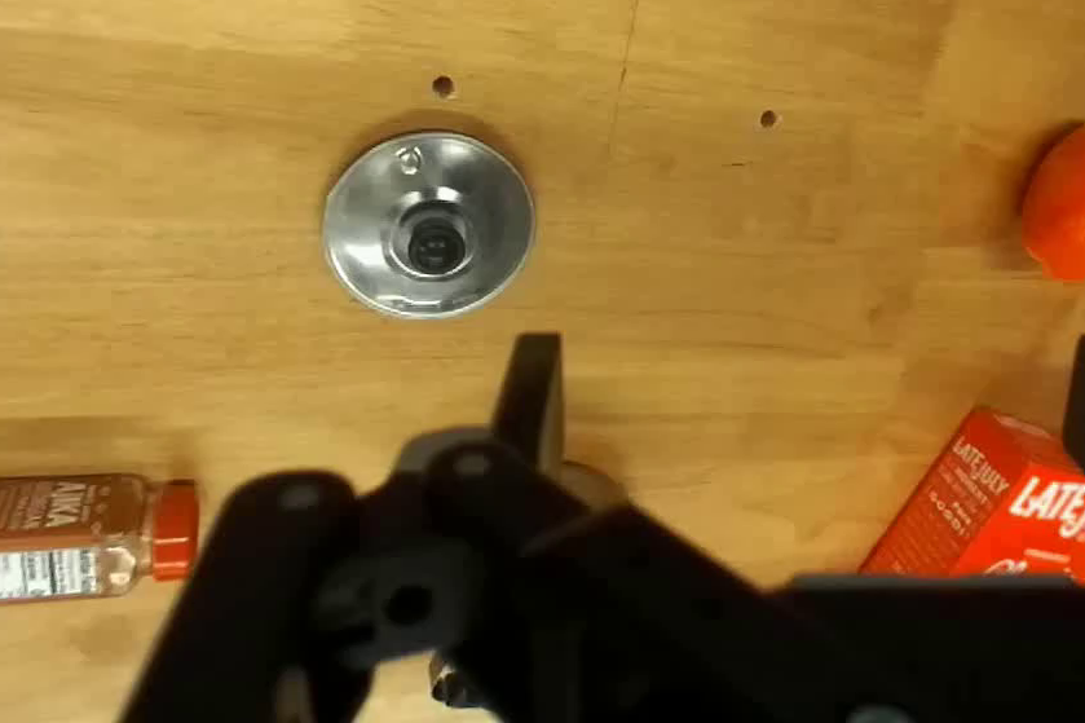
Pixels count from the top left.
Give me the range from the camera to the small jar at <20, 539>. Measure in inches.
16.1

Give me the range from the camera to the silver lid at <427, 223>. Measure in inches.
16.6

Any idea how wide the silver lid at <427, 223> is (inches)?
3.6

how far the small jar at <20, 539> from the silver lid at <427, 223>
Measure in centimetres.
22.0

